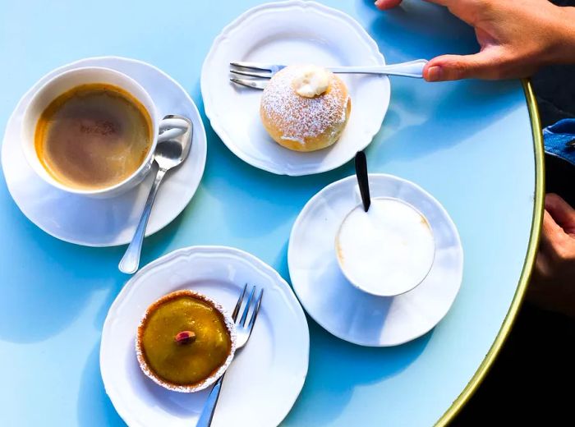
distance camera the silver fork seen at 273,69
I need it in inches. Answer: 29.4
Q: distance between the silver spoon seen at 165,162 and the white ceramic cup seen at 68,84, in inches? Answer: 3.8
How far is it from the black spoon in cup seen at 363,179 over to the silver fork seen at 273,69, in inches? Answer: 5.5
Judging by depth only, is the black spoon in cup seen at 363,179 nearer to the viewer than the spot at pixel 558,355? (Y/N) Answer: Y.
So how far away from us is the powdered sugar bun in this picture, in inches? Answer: 27.8
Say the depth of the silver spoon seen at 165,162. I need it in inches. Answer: 27.8
